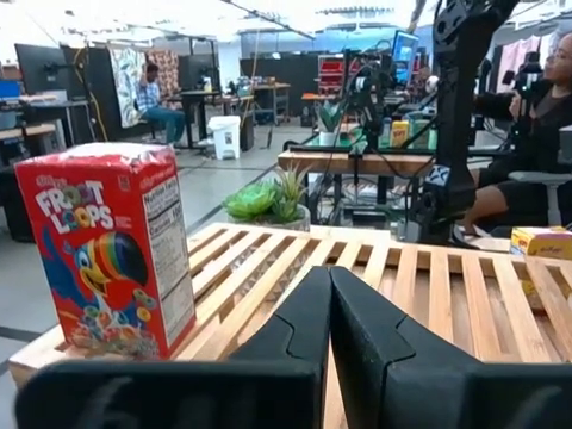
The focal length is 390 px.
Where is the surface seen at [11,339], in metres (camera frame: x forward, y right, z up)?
(1.763, -1.245, -0.565)

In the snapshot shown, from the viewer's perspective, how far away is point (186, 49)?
4.778 meters

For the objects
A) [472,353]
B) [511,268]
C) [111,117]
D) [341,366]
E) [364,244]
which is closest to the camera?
[341,366]

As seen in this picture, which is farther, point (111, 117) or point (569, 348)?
point (111, 117)

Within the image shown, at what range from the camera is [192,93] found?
481.4cm

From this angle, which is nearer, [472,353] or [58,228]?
[58,228]

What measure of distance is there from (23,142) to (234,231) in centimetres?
349.0

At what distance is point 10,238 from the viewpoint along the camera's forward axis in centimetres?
284.9

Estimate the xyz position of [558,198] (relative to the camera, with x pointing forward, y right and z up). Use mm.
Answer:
(1230, 893, 53)

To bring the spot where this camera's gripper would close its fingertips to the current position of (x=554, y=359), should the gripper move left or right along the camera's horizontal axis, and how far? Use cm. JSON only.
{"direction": "right", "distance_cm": 16.5}

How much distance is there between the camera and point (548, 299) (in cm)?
30.0

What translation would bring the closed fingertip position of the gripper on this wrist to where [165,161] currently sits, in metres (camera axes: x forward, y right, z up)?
(0.102, -0.078, 0.049)

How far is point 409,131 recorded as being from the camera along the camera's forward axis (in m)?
1.779

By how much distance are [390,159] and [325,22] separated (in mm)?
3627

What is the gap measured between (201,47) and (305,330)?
5.280 meters

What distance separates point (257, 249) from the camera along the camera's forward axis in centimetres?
39.3

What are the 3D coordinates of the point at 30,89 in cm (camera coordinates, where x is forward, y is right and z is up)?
(383.5, -250.7, 122.2)

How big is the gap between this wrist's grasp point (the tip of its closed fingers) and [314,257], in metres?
0.263

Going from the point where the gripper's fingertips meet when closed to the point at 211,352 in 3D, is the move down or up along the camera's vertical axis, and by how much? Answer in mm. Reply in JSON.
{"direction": "down", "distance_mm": 67}

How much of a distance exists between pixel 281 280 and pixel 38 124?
3.650 m

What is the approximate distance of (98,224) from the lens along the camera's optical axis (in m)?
0.207

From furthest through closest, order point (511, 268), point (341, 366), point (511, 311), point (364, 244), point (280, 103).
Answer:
point (280, 103) > point (364, 244) > point (511, 268) > point (511, 311) > point (341, 366)

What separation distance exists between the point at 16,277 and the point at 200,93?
320.0 cm

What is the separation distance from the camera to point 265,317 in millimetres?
291

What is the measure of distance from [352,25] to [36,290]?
165.87 inches

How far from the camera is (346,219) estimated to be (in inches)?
109.44

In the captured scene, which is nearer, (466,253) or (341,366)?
(341,366)
